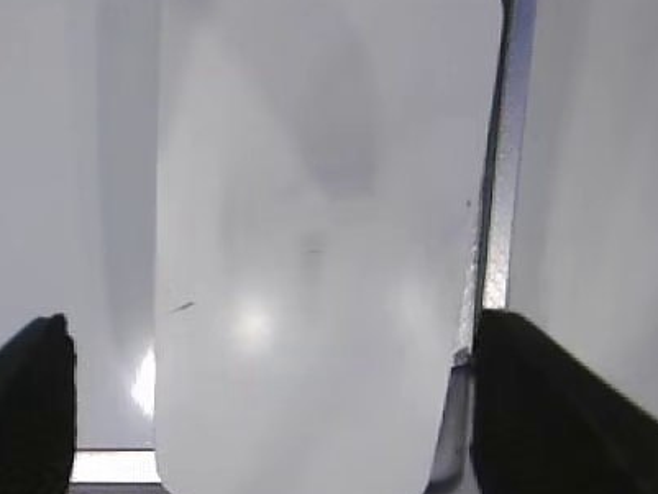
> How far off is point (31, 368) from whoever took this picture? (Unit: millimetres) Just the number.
99
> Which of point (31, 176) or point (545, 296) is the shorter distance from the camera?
point (31, 176)
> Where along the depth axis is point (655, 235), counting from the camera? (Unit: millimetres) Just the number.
207
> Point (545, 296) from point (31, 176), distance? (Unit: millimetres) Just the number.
132
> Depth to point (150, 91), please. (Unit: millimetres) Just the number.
177
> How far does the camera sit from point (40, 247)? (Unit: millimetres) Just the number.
193
